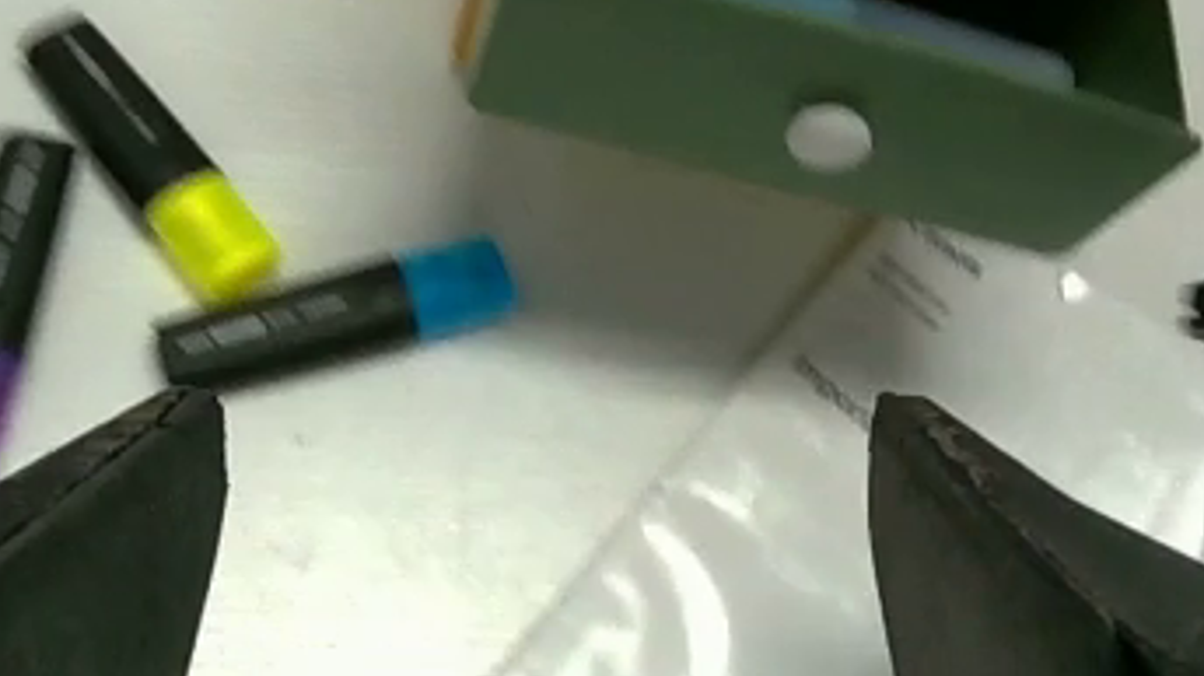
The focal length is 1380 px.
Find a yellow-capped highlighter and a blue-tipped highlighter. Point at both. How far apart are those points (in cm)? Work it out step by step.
Yellow-capped highlighter: at (138, 141), depth ≈ 40.9 cm
Blue-tipped highlighter: at (456, 288), depth ≈ 41.6 cm
Offset in the image plane ≈ 10.4 cm
Depth offset = 41.6 - 40.9 = 0.7 cm
Straight-line distance = sqrt(offset in the image plane^2 + depth offset^2) = sqrt(10.4^2 + 0.7^2) = 10.4 cm
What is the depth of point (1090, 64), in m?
0.408
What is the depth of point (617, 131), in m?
0.372
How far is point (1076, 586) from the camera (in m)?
0.090
